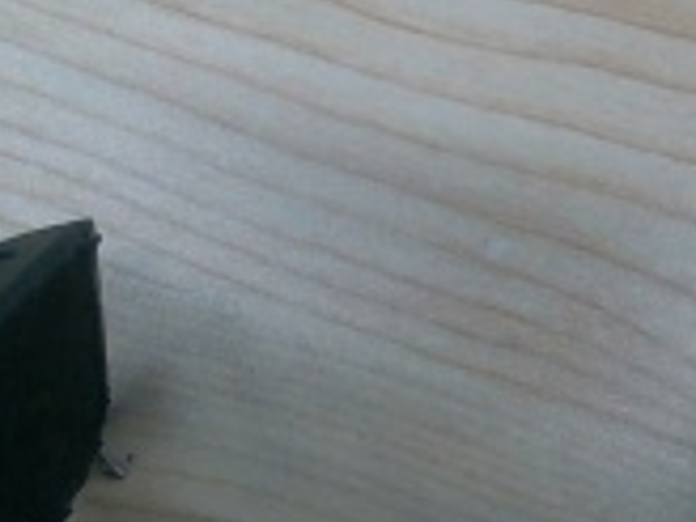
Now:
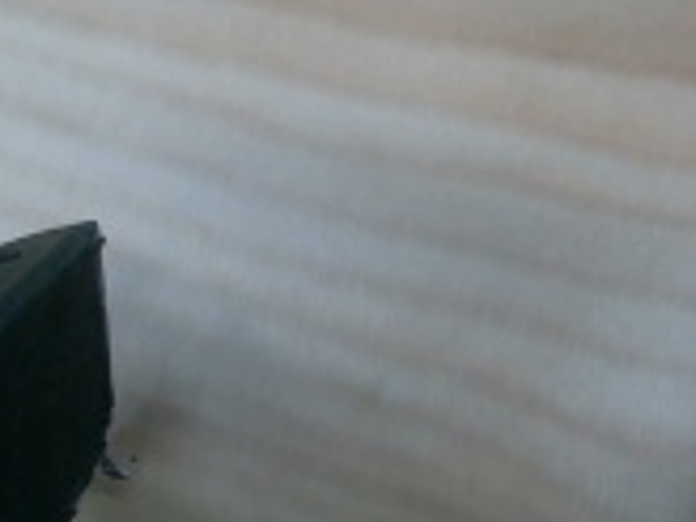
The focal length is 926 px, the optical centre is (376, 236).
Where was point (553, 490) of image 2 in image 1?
[650, 342]
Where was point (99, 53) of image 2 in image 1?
out of view
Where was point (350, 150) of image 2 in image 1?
[449, 34]
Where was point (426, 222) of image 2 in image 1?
[524, 101]
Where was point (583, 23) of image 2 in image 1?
out of view
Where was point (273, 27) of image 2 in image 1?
out of view
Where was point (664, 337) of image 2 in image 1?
out of view
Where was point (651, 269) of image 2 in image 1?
out of view
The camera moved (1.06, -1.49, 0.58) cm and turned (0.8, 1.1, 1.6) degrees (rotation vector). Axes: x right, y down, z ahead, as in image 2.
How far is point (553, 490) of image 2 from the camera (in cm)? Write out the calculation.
Same point in image 1: (650, 342)
Lens distortion: small
Corrected for the turn = (650, 342) rotated by (-0.8, -1.1, -1.6) degrees = (634, 347)
Parallax in y = 347 - 490 = -143 px
Pixels from centre = 347 - 236 = 111 px
Depth = (focal length · move down - pixels from centre · move ahead) / parallax = (926 · (-1.49) - 111 · 0.58) / (-143) = (-1379.74 - 64.38) / (-143) = -1444.12 / (-143) = 10.1 cm
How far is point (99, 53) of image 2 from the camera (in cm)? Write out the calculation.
Same point in image 1: out of view, so can't triangulate
Depth by eye ≈ 13.1 cm
